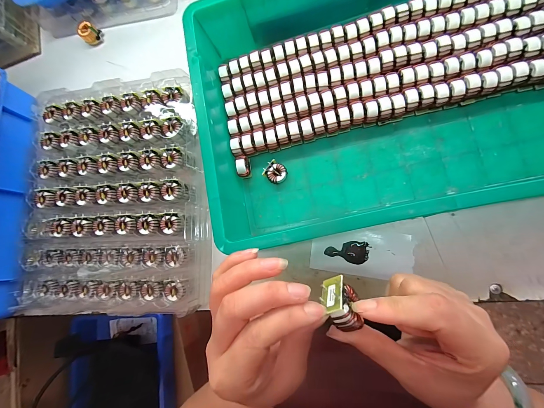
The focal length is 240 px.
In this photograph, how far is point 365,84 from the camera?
281 mm

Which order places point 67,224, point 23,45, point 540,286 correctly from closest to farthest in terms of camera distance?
point 540,286
point 67,224
point 23,45

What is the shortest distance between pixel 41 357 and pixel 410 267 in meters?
0.756

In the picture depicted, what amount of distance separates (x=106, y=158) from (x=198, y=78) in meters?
0.170

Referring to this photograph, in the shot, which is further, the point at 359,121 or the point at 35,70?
the point at 35,70

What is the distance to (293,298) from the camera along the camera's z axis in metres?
0.133

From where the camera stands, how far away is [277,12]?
1.001ft

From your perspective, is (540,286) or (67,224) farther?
(67,224)

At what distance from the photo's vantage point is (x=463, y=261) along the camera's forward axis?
267 millimetres

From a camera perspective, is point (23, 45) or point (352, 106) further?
point (23, 45)

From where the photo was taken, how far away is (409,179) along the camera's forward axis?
0.284 metres

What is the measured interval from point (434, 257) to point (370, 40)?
26.4 centimetres

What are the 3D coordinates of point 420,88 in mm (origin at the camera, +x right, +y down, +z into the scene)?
(166, -129, 269)

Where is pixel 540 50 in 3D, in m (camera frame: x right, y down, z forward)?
(0.280, -0.160, 0.252)

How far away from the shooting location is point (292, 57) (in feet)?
0.998

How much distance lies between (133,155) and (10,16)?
37.2 cm

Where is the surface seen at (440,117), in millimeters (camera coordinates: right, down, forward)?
(200, -102, 286)

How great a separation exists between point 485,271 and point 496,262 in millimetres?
16

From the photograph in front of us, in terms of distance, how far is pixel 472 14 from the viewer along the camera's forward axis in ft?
0.878

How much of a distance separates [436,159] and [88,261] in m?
0.459

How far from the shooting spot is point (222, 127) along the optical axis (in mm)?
298

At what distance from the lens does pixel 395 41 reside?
0.928 ft

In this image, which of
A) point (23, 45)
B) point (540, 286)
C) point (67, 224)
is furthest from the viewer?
point (23, 45)
